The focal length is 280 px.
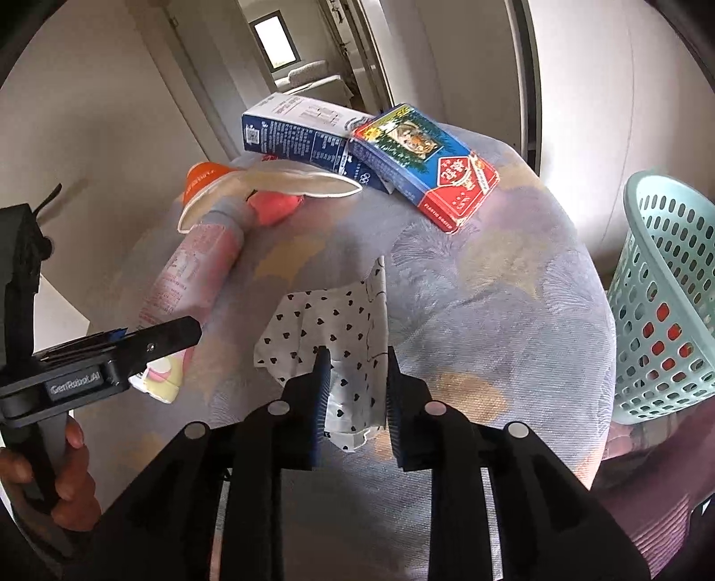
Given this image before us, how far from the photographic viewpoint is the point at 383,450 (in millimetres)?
103

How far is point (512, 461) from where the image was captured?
53mm

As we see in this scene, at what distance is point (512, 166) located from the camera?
0.182 metres

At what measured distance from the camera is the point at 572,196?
0.485 m

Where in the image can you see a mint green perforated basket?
(662,304)

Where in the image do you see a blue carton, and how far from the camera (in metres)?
[295,134], 0.175 metres

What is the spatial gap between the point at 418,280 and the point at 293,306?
0.236 feet

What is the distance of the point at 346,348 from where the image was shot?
128mm

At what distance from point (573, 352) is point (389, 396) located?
0.089 m

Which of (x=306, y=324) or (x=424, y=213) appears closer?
(x=306, y=324)

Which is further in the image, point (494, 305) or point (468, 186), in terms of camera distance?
point (468, 186)

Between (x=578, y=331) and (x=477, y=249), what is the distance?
0.075 m

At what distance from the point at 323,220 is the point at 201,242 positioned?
95 millimetres

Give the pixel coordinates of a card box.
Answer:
(429, 170)

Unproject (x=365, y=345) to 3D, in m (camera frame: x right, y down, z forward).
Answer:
(0.004, 0.025, 0.123)

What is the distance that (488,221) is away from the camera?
0.158 meters

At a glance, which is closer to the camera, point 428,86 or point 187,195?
point 187,195

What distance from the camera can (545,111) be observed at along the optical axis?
0.334 m

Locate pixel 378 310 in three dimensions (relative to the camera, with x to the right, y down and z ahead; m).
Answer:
(0.009, 0.009, 0.120)

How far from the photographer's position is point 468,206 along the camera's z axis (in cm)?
14.9
